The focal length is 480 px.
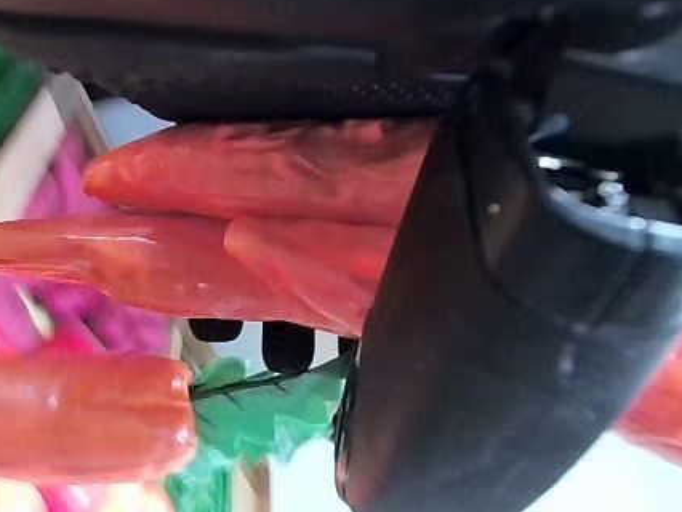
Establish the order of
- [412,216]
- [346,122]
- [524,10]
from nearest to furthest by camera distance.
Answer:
[524,10]
[412,216]
[346,122]

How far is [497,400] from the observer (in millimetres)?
67

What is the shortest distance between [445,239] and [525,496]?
4.7cm

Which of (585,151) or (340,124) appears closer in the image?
(585,151)

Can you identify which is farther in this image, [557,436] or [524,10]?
[557,436]

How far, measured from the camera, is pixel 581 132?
0.058 metres

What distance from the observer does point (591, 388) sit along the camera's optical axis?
0.063 meters

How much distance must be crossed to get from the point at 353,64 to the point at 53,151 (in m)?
0.530

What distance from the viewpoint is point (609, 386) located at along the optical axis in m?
0.063

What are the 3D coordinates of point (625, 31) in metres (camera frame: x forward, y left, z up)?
(0.051, -0.030, 0.023)

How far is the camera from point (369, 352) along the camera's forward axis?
79mm

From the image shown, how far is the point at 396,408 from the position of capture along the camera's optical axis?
7.5 cm

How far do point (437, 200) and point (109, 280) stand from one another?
0.086 m

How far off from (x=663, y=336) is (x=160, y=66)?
6.9cm

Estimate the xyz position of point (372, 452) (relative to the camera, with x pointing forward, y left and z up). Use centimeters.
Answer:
(8.2, -0.5, -3.3)

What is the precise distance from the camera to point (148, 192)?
108 mm

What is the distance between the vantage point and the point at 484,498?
3.17 inches

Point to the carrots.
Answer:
(170,250)
